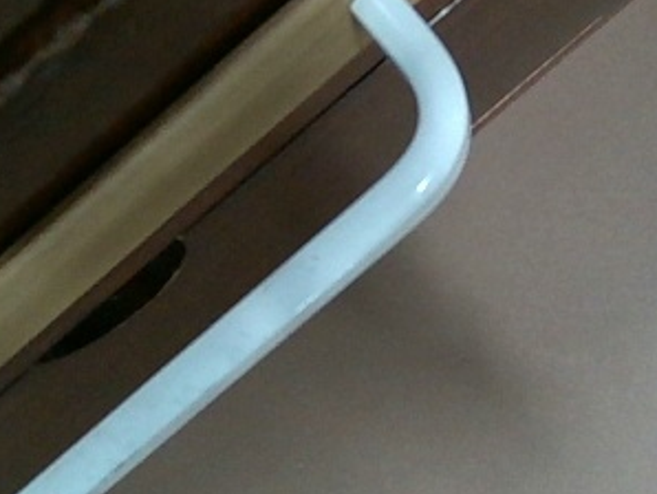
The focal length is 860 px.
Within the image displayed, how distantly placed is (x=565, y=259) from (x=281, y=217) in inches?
4.19

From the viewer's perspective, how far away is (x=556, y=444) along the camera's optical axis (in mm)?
266

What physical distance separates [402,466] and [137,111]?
0.184 meters

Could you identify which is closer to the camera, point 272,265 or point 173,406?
point 173,406

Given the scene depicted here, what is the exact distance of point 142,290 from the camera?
0.194 meters

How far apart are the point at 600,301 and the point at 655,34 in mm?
89

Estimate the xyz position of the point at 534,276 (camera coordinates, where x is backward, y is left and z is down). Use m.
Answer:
(-0.272, -0.067, 0.010)

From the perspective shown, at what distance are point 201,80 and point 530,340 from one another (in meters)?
0.173

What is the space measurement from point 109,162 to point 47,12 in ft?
0.124

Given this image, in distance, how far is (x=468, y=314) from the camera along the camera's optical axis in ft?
0.905

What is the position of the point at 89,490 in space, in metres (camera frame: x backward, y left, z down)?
(-0.132, 0.035, 0.036)

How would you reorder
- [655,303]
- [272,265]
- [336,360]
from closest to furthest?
1. [272,265]
2. [655,303]
3. [336,360]

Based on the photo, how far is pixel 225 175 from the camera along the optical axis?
0.169 meters

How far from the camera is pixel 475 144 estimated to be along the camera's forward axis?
280 millimetres

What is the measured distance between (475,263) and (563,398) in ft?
0.169

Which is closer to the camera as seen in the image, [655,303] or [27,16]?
[27,16]

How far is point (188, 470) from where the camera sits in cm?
29.5

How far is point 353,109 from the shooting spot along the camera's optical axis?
18.4 centimetres

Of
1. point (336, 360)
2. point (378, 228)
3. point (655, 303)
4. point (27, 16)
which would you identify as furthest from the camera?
point (336, 360)

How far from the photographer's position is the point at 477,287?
276 millimetres

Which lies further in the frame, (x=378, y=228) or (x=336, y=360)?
(x=336, y=360)

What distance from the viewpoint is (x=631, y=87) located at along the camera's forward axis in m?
0.269

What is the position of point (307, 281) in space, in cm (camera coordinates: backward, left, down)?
(-12.8, 0.3, 0.5)
